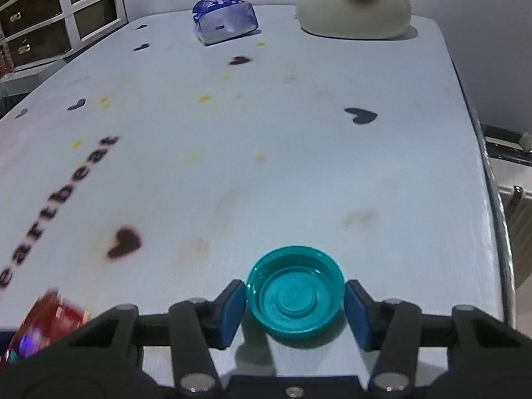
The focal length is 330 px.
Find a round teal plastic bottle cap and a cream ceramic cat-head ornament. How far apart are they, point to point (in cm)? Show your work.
Round teal plastic bottle cap: at (294, 297), depth: about 14.6 cm
Cream ceramic cat-head ornament: at (352, 2), depth: about 39.0 cm
Gap in the image plane: about 33.1 cm
Depth gap = 39.0 - 14.6 = 24.4 cm
Straight-line distance = sqrt(gap in the image plane^2 + depth gap^2) = sqrt(33.1^2 + 24.4^2) = 41.1 cm
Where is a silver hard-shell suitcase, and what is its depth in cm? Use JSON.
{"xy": [530, 204], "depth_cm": 51.0}
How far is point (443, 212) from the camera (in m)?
0.21
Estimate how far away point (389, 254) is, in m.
0.19
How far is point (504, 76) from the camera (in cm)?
56.5
